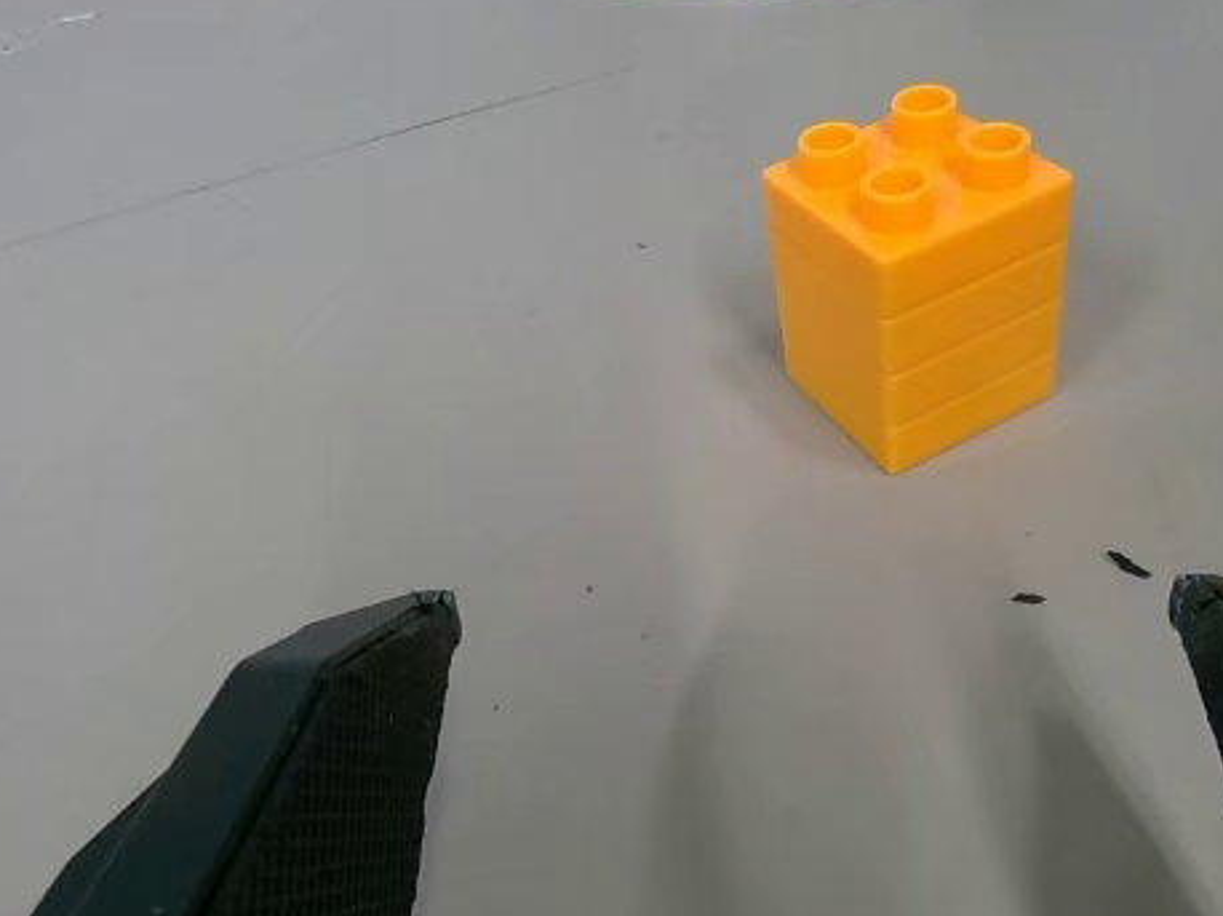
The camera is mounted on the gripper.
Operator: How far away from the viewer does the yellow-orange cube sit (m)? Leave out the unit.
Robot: 0.138
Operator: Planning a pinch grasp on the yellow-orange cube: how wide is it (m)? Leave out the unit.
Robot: 0.042
